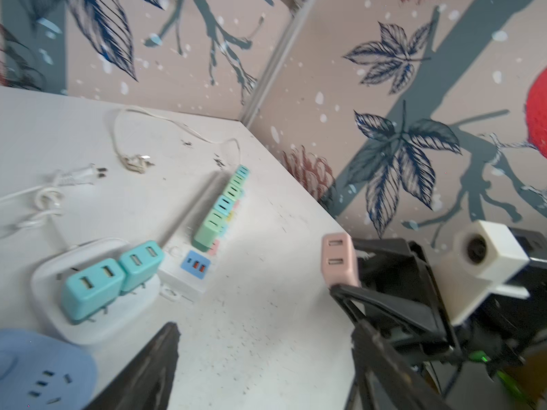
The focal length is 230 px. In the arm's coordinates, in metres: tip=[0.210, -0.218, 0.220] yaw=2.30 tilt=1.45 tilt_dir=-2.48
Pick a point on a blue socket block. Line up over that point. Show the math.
Blue socket block: pixel (139, 261)
Going straight down, the gripper lands: below the picture
Gap right in the picture ≈ -0.066 m
Gap up in the picture ≈ 0.112 m
Picture right, in the arm's axes = (cos(yaw), sin(yaw)) = (cos(2.30), sin(2.30)) = (-0.666, 0.746)
Picture up, in the arm's axes = (-sin(yaw), cos(yaw)) = (-0.746, -0.666)
Move = gap right × picture right + gap up × picture up = -0.066 × (-0.666, 0.746) + 0.112 × (-0.746, -0.666) = (-0.040, -0.124) m
Target = tip + move = (0.210, -0.218) + (-0.040, -0.124) = (0.170, -0.342) m
Length of the move = √((-0.040)² + (-0.124)²) = 0.130 m
Lined up to begin with (within 0.02 m)? 0.130 ≥ 0.02, so no
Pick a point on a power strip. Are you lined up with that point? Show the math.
Power strip: pixel (187, 268)
Going straight down, the gripper lands: below the picture
Gap right in the picture ≈ -0.013 m
Gap up in the picture ≈ 0.158 m
Picture right, in the arm's axes = (cos(yaw), sin(yaw)) = (cos(2.30), sin(2.30)) = (-0.666, 0.746)
Picture up, in the arm's axes = (-sin(yaw), cos(yaw)) = (-0.746, -0.666)
Move = gap right × picture right + gap up × picture up = -0.013 × (-0.666, 0.746) + 0.158 × (-0.746, -0.666) = (-0.109, -0.115) m
Target = tip + move = (0.210, -0.218) + (-0.109, -0.115) = (0.101, -0.333) m
Length of the move = √((-0.109)² + (-0.115)²) = 0.158 m
Lined up (within 0.02 m)? 0.158 ≥ 0.02, so no
